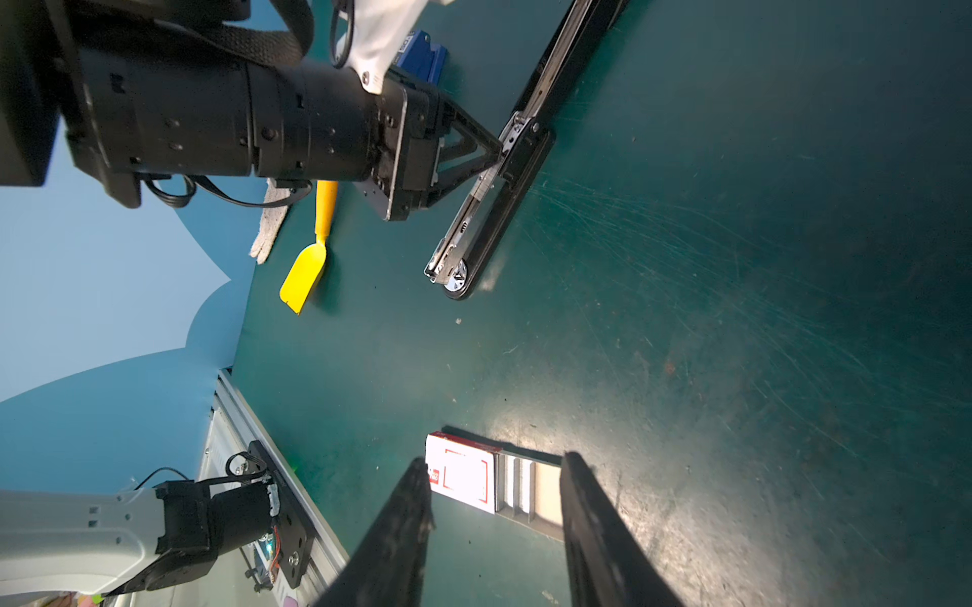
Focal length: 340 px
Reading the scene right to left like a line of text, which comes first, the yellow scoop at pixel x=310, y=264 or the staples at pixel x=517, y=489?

The staples

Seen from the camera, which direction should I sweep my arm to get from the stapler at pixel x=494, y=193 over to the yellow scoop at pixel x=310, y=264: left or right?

Left

